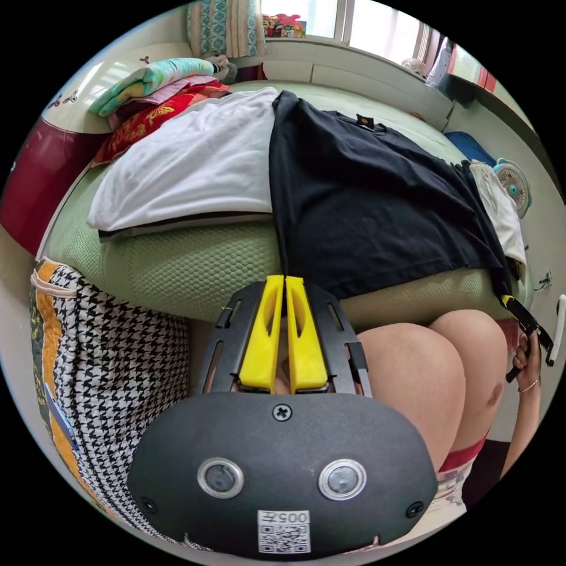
[request] please estimate depth for the spot at 233,260
No need to be exact.
[reply] 21 cm.
[request] The spot at 362,401 — depth? No need to be exact.
[reply] 5 cm.
[request] In terms of distance from the camera, does the spot at 151,378 exceed the spot at 242,193? Write 1 for yes and 0 for no.
[reply] 1
[request] Is the spot at 144,296 at less than 50 cm from the camera? Write 1 for yes and 0 for no.
[reply] 1
[request] What is the true 3D distance from the spot at 362,401 to the spot at 233,260? No need to be exact.
[reply] 21 cm.
[request] how far the spot at 151,378 from the spot at 363,242
No need to be exact.
[reply] 64 cm.
